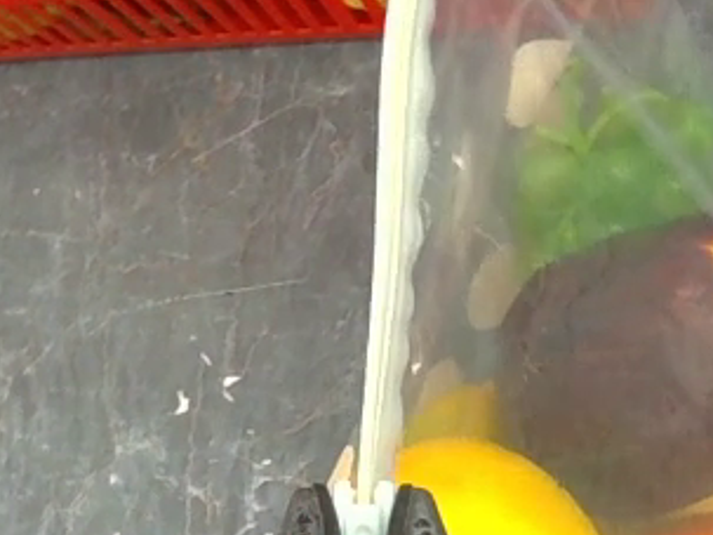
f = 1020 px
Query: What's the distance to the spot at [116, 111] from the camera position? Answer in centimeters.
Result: 53.3 cm
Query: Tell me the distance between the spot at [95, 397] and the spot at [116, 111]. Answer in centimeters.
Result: 15.1 cm
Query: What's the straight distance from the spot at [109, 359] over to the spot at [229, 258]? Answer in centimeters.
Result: 7.4 cm
